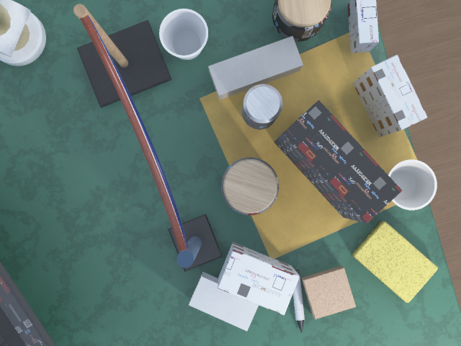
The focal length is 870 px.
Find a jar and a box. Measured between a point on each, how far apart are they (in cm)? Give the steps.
Jar: pixel (250, 186), depth ≈ 117.4 cm
Box: pixel (389, 97), depth ≈ 113.3 cm
Gap in the image plane ≈ 21.4 cm
Depth gap = 117.4 - 113.3 = 4.1 cm
Straight-line distance = sqrt(gap in the image plane^2 + depth gap^2) = sqrt(21.4^2 + 4.1^2) = 21.8 cm
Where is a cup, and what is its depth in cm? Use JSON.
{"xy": [184, 33], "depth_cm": 129.9}
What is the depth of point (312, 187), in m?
1.299
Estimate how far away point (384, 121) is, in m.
1.210
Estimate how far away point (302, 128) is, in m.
1.075
